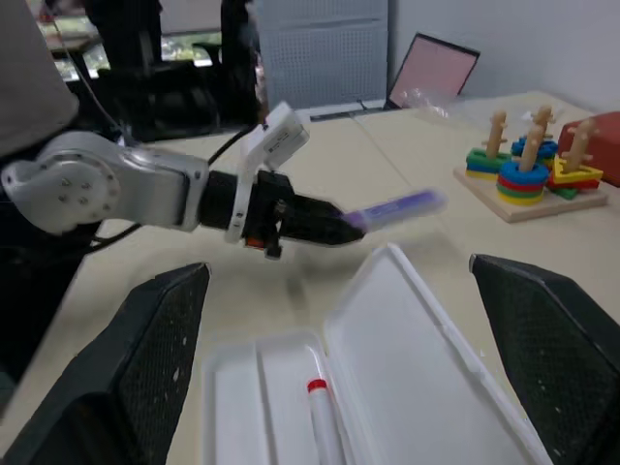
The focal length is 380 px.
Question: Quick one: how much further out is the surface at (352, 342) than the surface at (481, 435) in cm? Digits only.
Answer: 9.6

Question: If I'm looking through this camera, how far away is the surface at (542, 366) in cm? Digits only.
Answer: 7.2

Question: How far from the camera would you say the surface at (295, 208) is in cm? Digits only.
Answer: 30.7

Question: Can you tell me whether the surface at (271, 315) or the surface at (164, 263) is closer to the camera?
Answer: surface at (271, 315)

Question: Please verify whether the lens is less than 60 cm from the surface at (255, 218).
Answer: Yes

